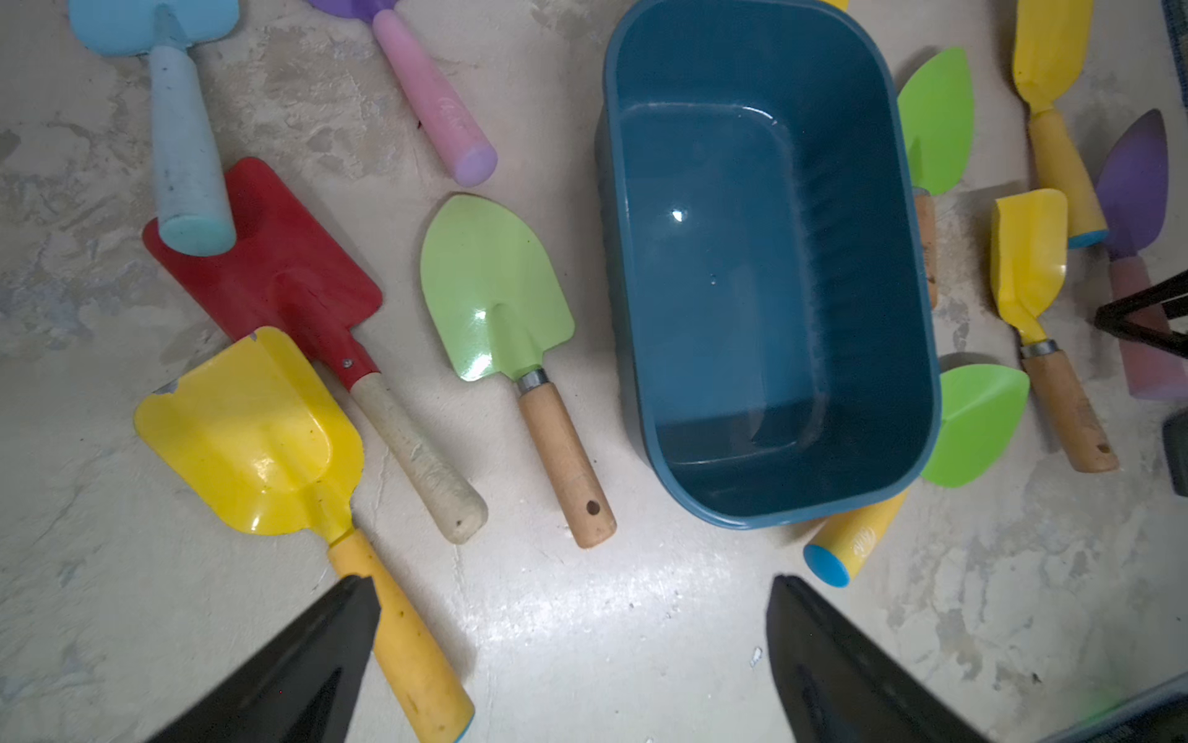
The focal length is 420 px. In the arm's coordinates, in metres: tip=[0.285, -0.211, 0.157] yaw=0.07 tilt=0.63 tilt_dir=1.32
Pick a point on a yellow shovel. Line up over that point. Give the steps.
Yellow shovel: pixel (249, 429)
Going straight down, the gripper lands at: (519, 490)
Offset right in the picture: about -0.125 m
Offset up in the picture: about 0.034 m
Picture right, in the arm's axes = (cos(yaw), sin(yaw)) = (cos(0.07), sin(0.07)) = (0.998, 0.070)
Picture up, in the arm's axes = (-sin(yaw), cos(yaw)) = (-0.070, 0.998)
Move = offset right * picture right + offset up * picture up = -0.125 * (0.998, 0.070) + 0.034 * (-0.070, 0.998) = (-0.127, 0.025) m
New position = tip + move = (0.285, -0.211) + (-0.127, 0.025) = (0.158, -0.186) m
Length of the move = sqrt((-0.127)^2 + 0.025^2) = 0.129 m
Already lined up (within 0.02 m)? 0.129 >= 0.02, so no
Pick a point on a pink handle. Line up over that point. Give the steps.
Pink handle: pixel (455, 135)
Going straight down, the gripper lands at: (519, 490)
Offset right in the picture: about -0.035 m
Offset up in the picture: about 0.166 m
Picture right, in the arm's axes = (cos(yaw), sin(yaw)) = (cos(0.07), sin(0.07)) = (0.998, 0.070)
Picture up, in the arm's axes = (-sin(yaw), cos(yaw)) = (-0.070, 0.998)
Move = offset right * picture right + offset up * picture up = -0.035 * (0.998, 0.070) + 0.166 * (-0.070, 0.998) = (-0.047, 0.163) m
New position = tip + move = (0.285, -0.211) + (-0.047, 0.163) = (0.238, -0.048) m
Length of the move = sqrt((-0.047)^2 + 0.163^2) = 0.170 m
Already lined up (within 0.02 m)? 0.170 >= 0.02, so no
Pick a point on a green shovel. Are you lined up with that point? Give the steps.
Green shovel: pixel (489, 280)
Going straight down, the gripper lands at: (519, 490)
Offset right in the picture: about -0.018 m
Offset up in the picture: about 0.110 m
Picture right, in the arm's axes = (cos(yaw), sin(yaw)) = (cos(0.07), sin(0.07)) = (0.998, 0.070)
Picture up, in the arm's axes = (-sin(yaw), cos(yaw)) = (-0.070, 0.998)
Move = offset right * picture right + offset up * picture up = -0.018 * (0.998, 0.070) + 0.110 * (-0.070, 0.998) = (-0.026, 0.109) m
New position = tip + move = (0.285, -0.211) + (-0.026, 0.109) = (0.259, -0.102) m
Length of the move = sqrt((-0.026)^2 + 0.109^2) = 0.112 m
Lined up (within 0.02 m)? 0.112 >= 0.02, so no
